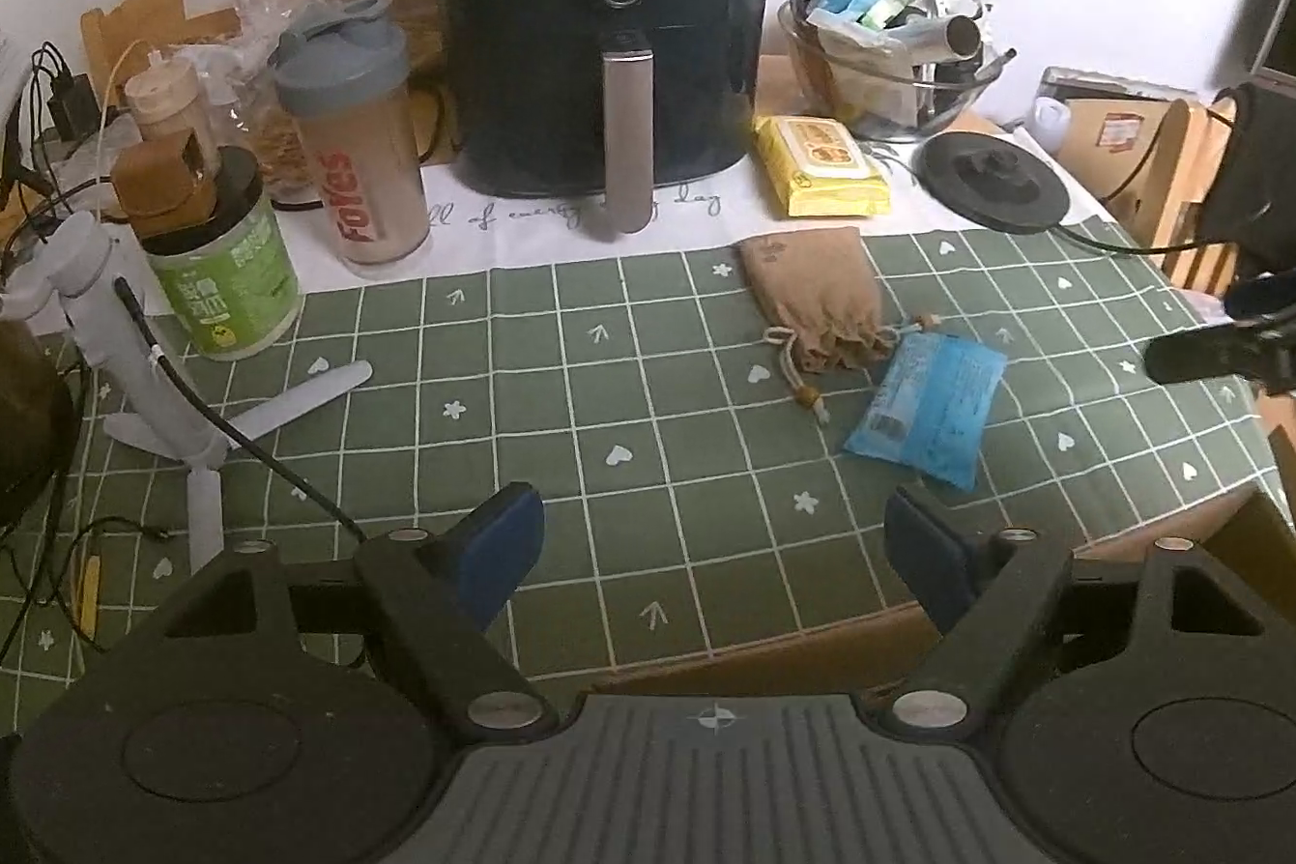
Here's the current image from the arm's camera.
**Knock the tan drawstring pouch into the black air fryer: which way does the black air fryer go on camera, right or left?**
Left.

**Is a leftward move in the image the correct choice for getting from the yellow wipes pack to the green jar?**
Yes.

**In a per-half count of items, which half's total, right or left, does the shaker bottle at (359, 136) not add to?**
Right.

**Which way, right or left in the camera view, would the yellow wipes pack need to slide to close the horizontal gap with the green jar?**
Left.

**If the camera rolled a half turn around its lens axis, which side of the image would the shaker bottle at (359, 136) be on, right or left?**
Right.

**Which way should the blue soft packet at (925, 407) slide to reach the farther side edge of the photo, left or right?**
Left.

